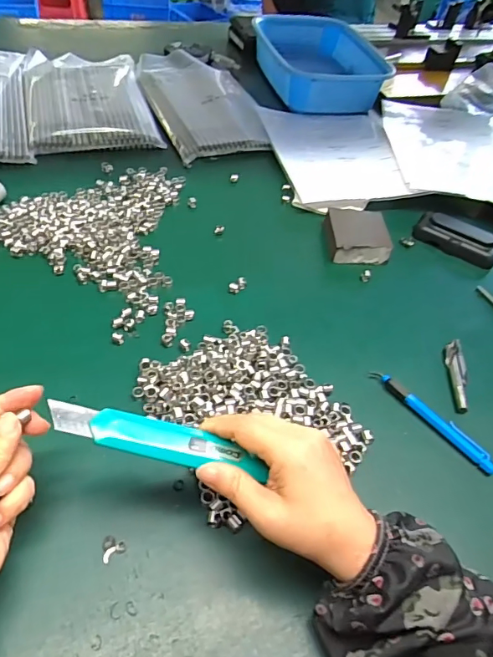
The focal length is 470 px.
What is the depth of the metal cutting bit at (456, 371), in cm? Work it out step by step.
Edges: (449, 342), (466, 412)
Real size parallel to the image plane ≈ 6.9 cm
Size in the image = √((466 - 449)² + (412 - 342)²) = 72 px
Distance from the camera = focal length × real size / size in the image = 470 × 6.9 / 72 = 45.0 cm
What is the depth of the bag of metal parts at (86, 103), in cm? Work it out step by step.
Edges: (28, 139), (163, 139)
Real size parallel to the image plane ≈ 21.7 cm
Size in the image = 163 - 28 = 135 px
Distance from the camera = focal length × real size / size in the image = 470 × 21.7 / 135 = 75.5 cm
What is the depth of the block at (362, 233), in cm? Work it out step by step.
Edges: (325, 235), (390, 235)
Real size parallel to the image plane ≈ 8.0 cm
Size in the image = 390 - 325 = 65 px
Distance from the camera = focal length × real size / size in the image = 470 × 8.0 / 65 = 57.8 cm
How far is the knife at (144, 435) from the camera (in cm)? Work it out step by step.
Edges: (51, 415), (265, 464)
Real size parallel to the image plane ≈ 13.9 cm
Size in the image = √((265 - 51)² + (464 - 415)²) = 220 px
Distance from the camera = focal length × real size / size in the image = 470 × 13.9 / 220 = 29.7 cm
